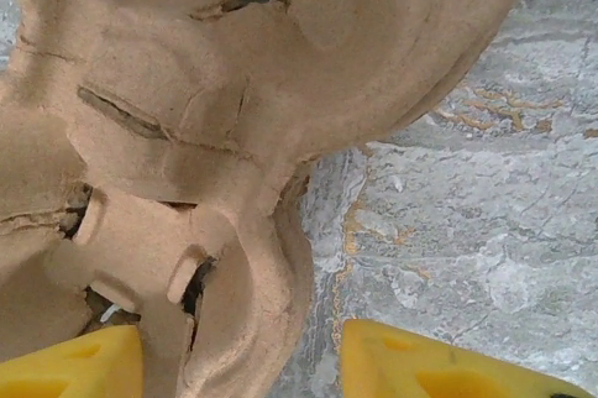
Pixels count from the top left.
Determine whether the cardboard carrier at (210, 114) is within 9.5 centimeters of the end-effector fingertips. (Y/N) Y.
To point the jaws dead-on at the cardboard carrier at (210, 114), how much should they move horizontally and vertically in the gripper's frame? Left 0.6 centimeters, up 3.8 centimeters.
